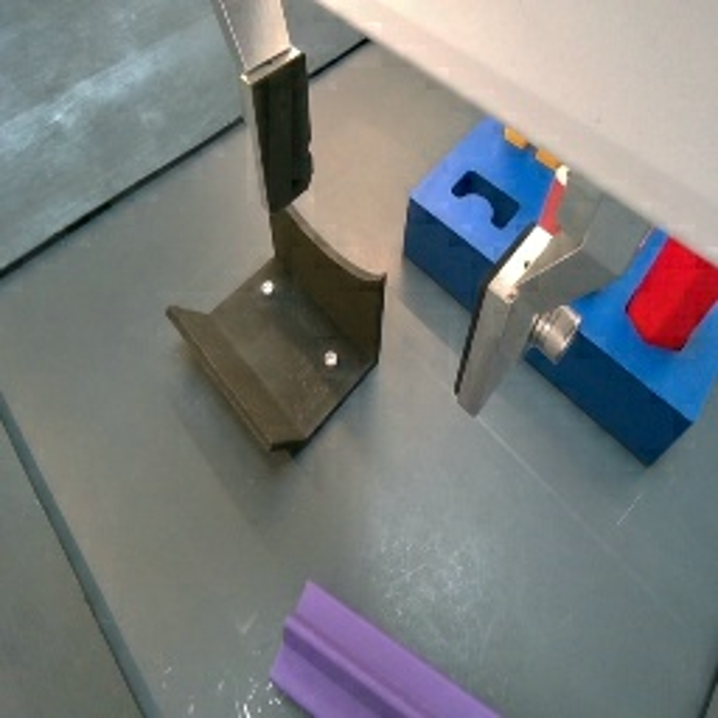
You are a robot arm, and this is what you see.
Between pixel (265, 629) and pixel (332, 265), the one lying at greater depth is pixel (332, 265).
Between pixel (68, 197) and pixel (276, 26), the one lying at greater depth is pixel (68, 197).
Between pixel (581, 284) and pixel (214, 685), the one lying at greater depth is pixel (214, 685).
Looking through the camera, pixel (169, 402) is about 32.6 centimeters away.
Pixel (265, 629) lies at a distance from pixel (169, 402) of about 14.4 centimeters.
